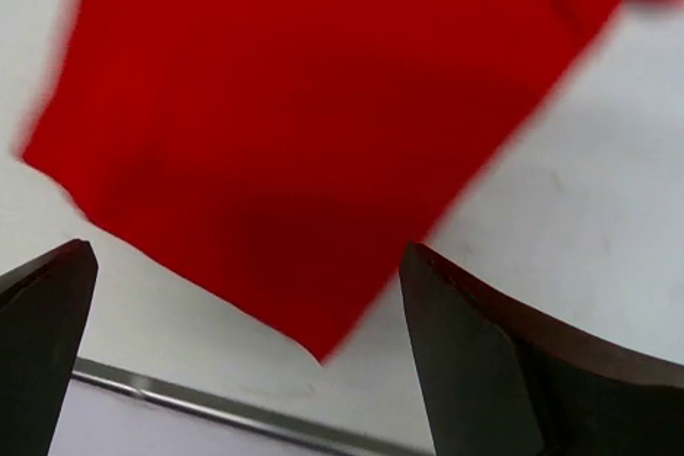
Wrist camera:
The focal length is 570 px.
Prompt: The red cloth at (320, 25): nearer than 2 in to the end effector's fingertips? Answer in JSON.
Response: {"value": false}

